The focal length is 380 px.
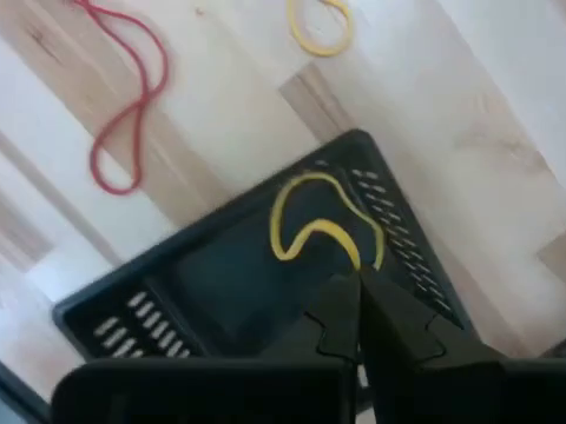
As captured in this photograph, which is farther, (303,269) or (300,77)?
(303,269)

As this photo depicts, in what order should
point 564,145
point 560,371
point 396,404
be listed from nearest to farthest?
point 560,371 < point 396,404 < point 564,145

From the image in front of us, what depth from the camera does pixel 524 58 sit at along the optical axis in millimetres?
179

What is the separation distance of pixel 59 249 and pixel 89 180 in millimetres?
44

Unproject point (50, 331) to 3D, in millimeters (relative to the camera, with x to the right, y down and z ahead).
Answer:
(-137, 71, 240)

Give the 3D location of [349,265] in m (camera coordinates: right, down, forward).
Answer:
(0.037, 0.030, 0.211)

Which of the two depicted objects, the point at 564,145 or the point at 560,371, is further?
the point at 564,145

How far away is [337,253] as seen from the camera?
210mm

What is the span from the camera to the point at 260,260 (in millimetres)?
215

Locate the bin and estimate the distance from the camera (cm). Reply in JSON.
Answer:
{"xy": [214, 289], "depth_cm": 22.1}

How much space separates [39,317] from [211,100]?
0.16m

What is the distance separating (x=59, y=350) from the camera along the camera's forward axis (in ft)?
0.80

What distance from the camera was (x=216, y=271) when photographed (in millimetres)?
218

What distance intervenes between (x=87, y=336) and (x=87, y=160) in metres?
0.09

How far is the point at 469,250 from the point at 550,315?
0.213 feet

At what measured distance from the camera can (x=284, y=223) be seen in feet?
0.68

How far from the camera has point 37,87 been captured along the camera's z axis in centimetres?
20.7

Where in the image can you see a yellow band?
(318, 224)

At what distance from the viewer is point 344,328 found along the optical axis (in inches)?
2.69
